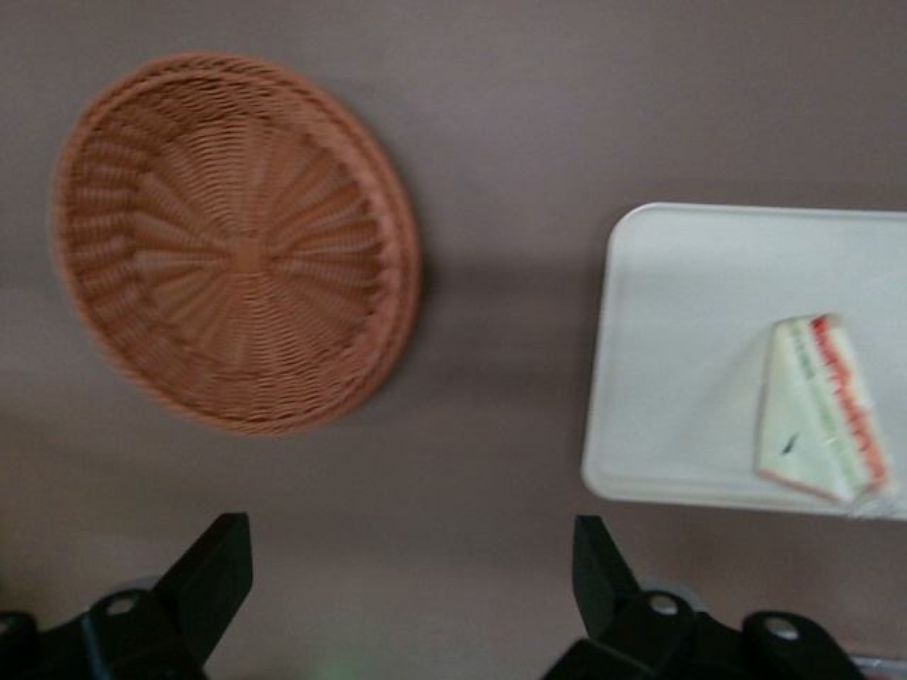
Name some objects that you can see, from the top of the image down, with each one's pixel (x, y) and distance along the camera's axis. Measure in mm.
- brown wicker basket: [228, 234], 456 mm
- white tray: [692, 298], 448 mm

